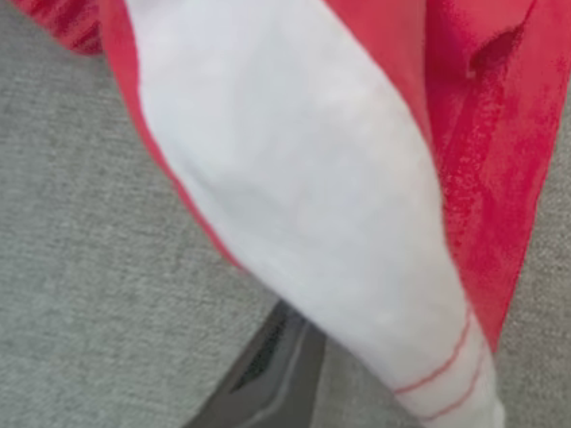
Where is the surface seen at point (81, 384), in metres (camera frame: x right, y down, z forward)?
(-0.033, 0.029, 0.125)

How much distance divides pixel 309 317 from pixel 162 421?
0.043m

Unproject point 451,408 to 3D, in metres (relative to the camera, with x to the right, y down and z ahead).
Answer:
(0.021, 0.026, 0.084)

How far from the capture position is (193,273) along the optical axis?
4.95 inches

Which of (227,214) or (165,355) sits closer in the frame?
(227,214)

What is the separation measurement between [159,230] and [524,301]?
0.218 feet

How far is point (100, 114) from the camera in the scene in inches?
5.59

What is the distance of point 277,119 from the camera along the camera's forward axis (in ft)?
0.265

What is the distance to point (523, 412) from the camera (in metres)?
0.103

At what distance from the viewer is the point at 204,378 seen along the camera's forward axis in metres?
0.119

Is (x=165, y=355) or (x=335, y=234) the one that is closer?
(x=335, y=234)

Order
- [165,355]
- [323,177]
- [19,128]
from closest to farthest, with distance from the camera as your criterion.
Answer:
1. [323,177]
2. [165,355]
3. [19,128]

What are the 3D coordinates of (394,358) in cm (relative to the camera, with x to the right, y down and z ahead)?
(1.3, 1.8, 8.3)

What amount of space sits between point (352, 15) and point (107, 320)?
0.247 feet

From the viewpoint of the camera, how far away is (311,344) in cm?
9.3

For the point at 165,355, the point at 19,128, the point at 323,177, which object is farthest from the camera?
the point at 19,128

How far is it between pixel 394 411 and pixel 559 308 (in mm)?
33

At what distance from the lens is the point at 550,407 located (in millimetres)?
102

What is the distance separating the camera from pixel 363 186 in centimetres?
7.6

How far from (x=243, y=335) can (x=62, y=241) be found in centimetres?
3.9

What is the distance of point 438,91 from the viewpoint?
0.118m

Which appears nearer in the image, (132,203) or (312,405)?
(312,405)
